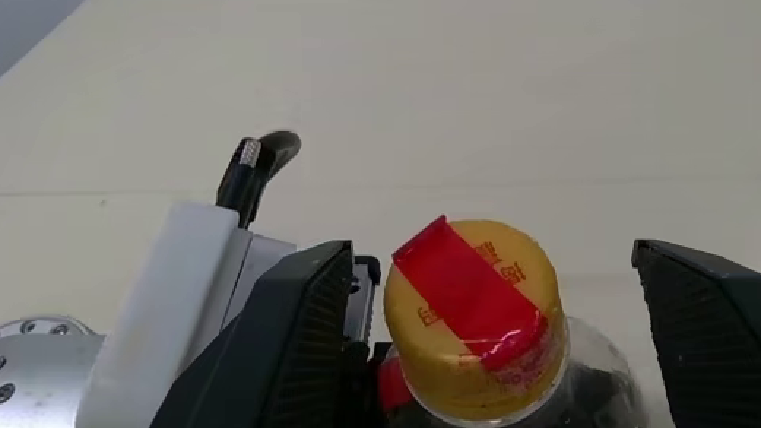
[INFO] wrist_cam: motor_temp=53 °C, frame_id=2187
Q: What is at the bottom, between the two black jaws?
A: It is a clear container with a gold top and a red strip across it.
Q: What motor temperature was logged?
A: The logged motor temperature was 53 °C.
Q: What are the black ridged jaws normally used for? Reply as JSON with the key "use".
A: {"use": "gripping objects"}
Q: I need the width of the yellow-and-red cap seen at 473,313. No need to be exact.
A: 0.03 meters.
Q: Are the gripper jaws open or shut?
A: Open
